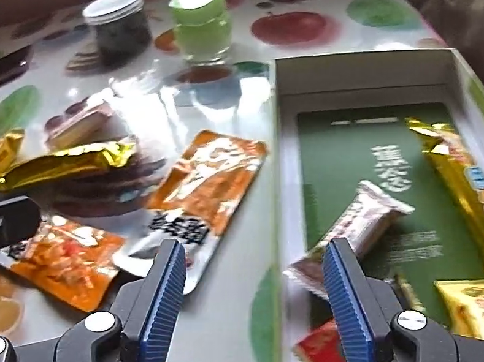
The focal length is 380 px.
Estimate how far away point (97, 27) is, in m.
0.378
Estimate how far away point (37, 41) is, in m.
0.500
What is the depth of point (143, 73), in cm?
36.4
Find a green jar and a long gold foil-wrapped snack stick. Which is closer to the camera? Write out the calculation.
Green jar: at (203, 25), depth ≈ 33.6 cm
Long gold foil-wrapped snack stick: at (445, 149), depth ≈ 20.5 cm
Depths: 20.5 < 33.6
Closer to the camera: long gold foil-wrapped snack stick
